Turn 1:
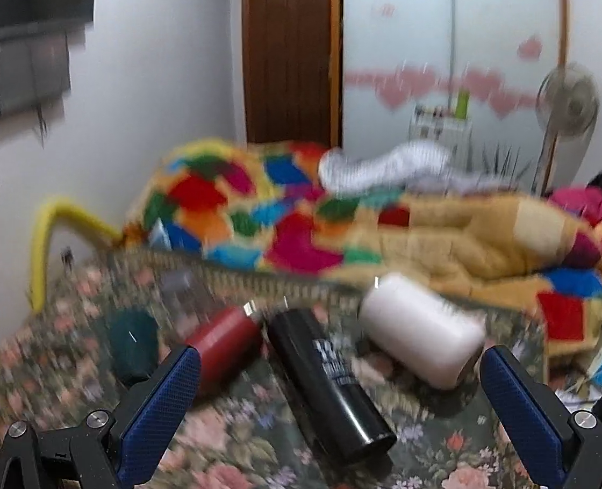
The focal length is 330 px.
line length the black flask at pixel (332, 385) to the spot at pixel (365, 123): 2.0 m
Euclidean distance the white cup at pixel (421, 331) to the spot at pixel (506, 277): 0.4 m
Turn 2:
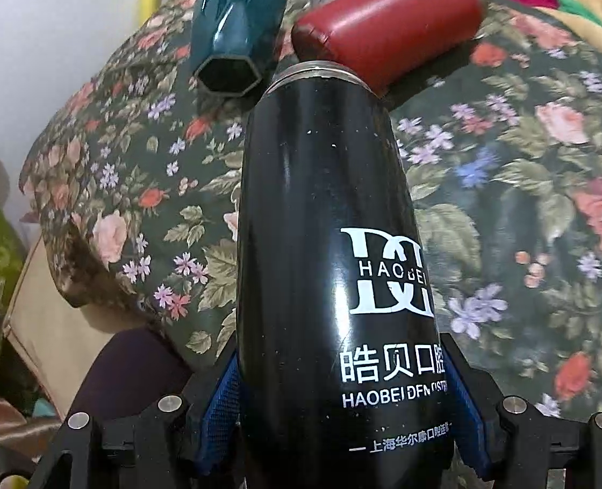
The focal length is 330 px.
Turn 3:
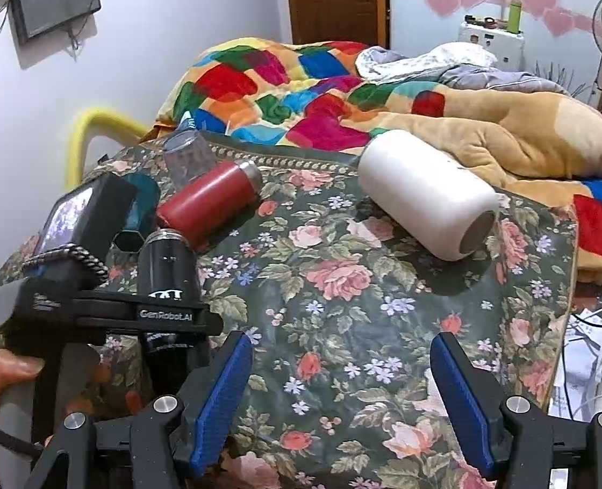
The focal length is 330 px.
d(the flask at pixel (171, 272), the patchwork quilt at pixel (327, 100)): 0.6 m
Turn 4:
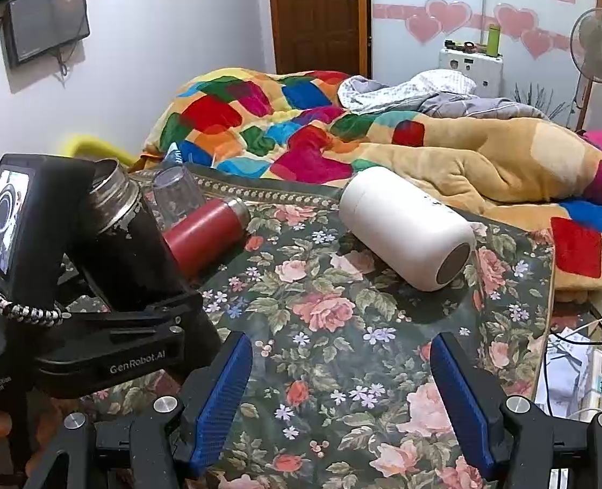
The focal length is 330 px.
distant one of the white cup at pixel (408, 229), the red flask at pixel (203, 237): the red flask
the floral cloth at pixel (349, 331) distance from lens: 0.3 m
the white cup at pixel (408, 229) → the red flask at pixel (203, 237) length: 0.2 m
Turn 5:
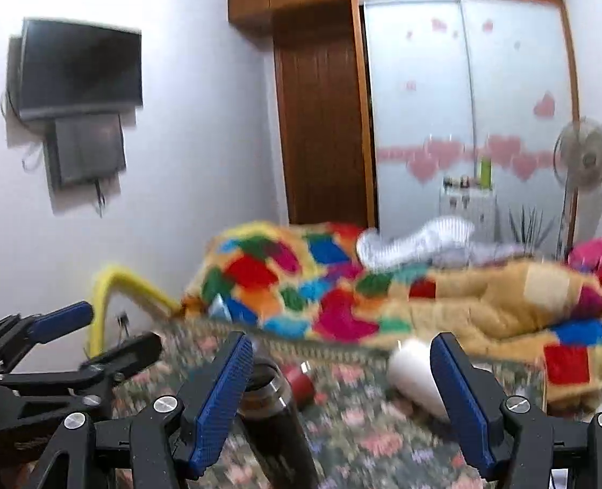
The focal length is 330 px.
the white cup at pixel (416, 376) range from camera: 0.4 m
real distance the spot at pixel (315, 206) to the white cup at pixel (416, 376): 2.8 m
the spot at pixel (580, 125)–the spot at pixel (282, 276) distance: 1.7 m
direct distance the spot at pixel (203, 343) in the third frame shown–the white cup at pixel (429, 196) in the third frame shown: 0.2 m
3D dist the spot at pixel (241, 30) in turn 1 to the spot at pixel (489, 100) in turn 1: 2.1 m
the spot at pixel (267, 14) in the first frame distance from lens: 2.3 m
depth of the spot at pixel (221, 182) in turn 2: 0.2 m
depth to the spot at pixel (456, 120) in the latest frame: 1.9 m
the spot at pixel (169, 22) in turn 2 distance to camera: 0.4 m
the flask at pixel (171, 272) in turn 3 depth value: 0.3 m
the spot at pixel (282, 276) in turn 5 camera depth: 1.1 m
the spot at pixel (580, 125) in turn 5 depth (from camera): 1.2 m
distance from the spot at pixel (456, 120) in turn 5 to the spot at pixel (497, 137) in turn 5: 0.3 m
